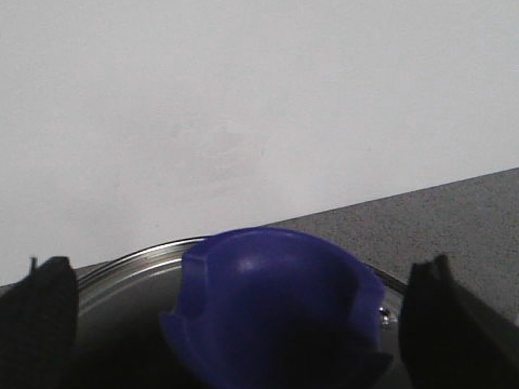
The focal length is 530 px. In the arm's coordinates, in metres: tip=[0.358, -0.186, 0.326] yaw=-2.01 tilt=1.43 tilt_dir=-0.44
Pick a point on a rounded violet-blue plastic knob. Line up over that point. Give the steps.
Rounded violet-blue plastic knob: pixel (273, 321)
Spot straight below the gripper: (234, 369)
Offset right in the picture ≈ 0.010 m
Offset up in the picture ≈ 0.016 m
Picture right, in the arm's axes = (cos(yaw), sin(yaw)) = (cos(-2.01), sin(-2.01)) = (-0.425, -0.905)
Picture up, in the arm's axes = (-sin(yaw), cos(yaw)) = (0.905, -0.425)
Move = offset right * picture right + offset up * picture up = 0.010 * (-0.425, -0.905) + 0.016 * (0.905, -0.425) = (0.010, -0.016) m
Goal = tip + move = (0.358, -0.186) + (0.010, -0.016) = (0.368, -0.202) m
Length of the move = sqrt(0.010^2 + (-0.016)^2) = 0.019 m
Already lined up (within 0.02 m)? 0.019 < 0.02, so yes
